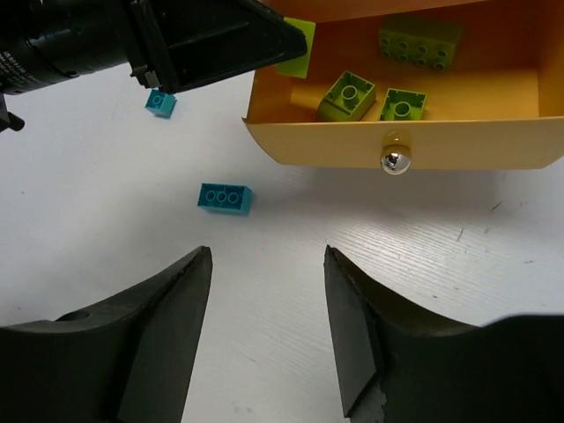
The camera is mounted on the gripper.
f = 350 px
Operator: Compared to 3.8 cm, is the shiny metal knob at (394, 158) wider?
A: No
B: Yes
Robot: A
Operator: Checking: how far is the yellow drawer at (522, 103) from my camera right now?
A: 26.8 cm
B: 11.1 cm
C: 7.1 cm
D: 17.2 cm
Robot: A
Operator: Say the depth of the shiny metal knob at (394, 158).
A: 24.7 cm
B: 12.8 cm
C: 6.6 cm
Robot: A
